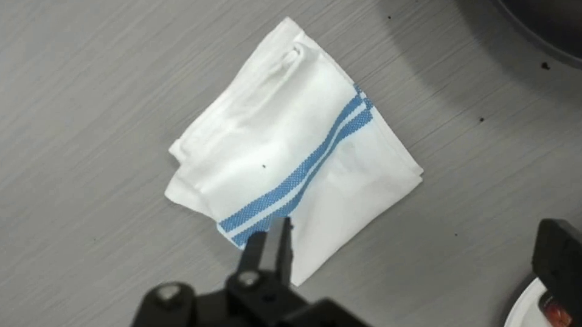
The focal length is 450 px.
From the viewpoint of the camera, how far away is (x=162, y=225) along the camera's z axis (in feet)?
1.26

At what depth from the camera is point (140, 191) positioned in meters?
0.37

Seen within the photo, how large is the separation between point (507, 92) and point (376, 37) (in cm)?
11.2

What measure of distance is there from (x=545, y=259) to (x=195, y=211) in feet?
0.93

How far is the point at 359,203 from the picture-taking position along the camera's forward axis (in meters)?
0.37

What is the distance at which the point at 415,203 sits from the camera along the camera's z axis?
0.37m

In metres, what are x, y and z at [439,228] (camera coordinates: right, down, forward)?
(0.132, 0.058, 0.384)

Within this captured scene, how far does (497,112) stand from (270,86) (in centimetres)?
17.7

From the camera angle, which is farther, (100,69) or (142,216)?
(142,216)

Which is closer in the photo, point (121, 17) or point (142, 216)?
point (121, 17)

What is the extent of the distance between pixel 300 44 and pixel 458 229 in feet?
0.70

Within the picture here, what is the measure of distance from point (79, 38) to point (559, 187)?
0.39m

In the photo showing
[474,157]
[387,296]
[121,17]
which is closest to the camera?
[121,17]

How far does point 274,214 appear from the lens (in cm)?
35.9

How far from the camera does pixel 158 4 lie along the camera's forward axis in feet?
1.02

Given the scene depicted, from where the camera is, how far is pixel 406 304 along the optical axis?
16.54 inches

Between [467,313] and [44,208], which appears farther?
[467,313]

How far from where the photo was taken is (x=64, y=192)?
370 millimetres

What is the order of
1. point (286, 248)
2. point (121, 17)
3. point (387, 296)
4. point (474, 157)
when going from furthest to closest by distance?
point (387, 296)
point (474, 157)
point (121, 17)
point (286, 248)

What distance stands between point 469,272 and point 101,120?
340 mm

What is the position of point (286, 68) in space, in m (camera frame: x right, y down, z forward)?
(-0.003, -0.068, 0.323)

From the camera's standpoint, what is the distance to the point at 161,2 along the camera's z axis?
12.21 inches

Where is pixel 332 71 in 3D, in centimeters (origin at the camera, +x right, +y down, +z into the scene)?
(2.9, -6.5, 31.5)
